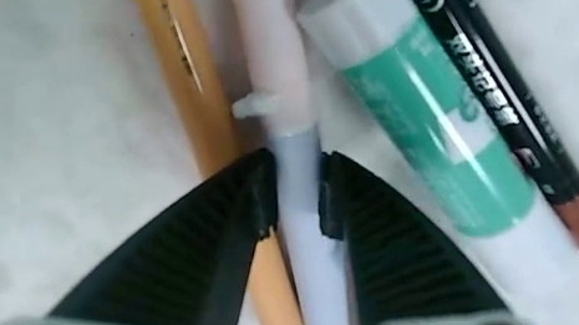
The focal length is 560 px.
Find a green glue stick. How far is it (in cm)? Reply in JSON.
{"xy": [361, 19], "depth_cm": 11.4}
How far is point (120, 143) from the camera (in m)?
0.141
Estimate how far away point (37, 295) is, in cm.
15.6
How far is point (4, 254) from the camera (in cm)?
15.1
